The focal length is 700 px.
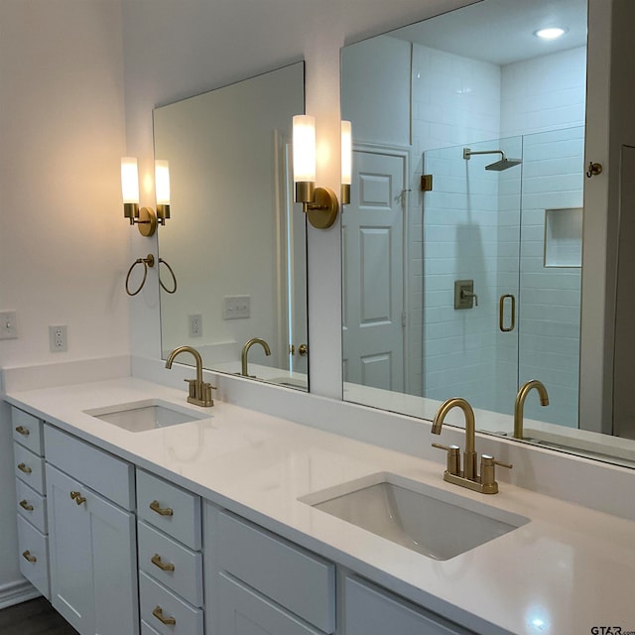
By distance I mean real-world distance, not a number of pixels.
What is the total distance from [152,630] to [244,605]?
0.57 metres

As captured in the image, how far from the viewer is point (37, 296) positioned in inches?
114

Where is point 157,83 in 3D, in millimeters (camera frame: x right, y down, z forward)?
(-666, -972, 2895)

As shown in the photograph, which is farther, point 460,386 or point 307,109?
point 307,109

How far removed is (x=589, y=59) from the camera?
1508 millimetres

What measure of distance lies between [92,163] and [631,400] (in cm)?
239

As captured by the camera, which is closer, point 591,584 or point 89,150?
point 591,584

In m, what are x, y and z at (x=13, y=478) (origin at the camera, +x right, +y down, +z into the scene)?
(-1.25, 0.66, 2.86)

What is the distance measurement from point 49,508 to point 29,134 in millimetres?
1480

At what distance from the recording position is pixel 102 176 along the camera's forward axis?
3039 mm

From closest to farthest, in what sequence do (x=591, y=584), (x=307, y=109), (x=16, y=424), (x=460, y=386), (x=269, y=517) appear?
1. (x=591, y=584)
2. (x=269, y=517)
3. (x=460, y=386)
4. (x=307, y=109)
5. (x=16, y=424)

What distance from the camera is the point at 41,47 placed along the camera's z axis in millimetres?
2830

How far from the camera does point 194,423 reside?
91.1 inches

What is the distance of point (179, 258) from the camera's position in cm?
290

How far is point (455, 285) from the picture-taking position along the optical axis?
6.19ft

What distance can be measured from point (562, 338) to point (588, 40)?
0.66 meters

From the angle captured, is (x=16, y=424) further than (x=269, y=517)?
Yes

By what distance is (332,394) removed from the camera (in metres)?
2.20

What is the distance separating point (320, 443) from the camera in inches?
80.7

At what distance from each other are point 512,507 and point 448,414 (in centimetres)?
41

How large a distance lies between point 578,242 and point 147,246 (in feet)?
6.56

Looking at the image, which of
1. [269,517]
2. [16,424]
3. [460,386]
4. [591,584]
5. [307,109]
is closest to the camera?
[591,584]

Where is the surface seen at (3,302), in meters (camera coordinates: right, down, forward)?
(-1.26, -0.06, 2.80)
